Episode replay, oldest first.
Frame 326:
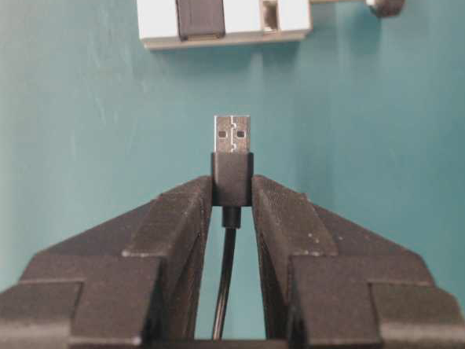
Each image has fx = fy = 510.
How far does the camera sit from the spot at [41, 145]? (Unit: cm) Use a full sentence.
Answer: The spot at [41, 145] has a depth from the camera of 20 cm.
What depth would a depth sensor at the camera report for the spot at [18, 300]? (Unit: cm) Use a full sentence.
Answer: The distance from the camera to the spot at [18, 300] comes out to 7 cm.
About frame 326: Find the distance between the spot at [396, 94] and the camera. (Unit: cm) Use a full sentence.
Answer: The spot at [396, 94] appears at a camera distance of 21 cm.
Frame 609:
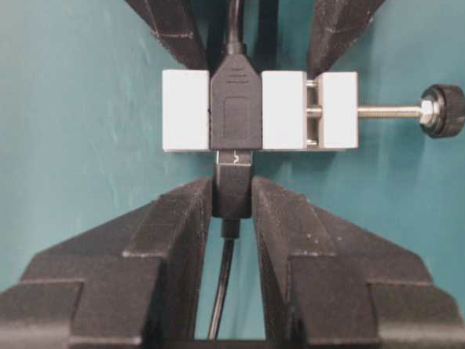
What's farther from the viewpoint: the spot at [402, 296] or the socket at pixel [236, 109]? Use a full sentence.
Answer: Between the spot at [402, 296] and the socket at pixel [236, 109], the more distant from the lens is the socket at pixel [236, 109].
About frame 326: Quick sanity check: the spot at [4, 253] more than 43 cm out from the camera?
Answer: no
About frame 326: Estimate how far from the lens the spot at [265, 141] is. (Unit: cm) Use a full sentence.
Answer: The spot at [265, 141] lies at roughly 21 cm from the camera.
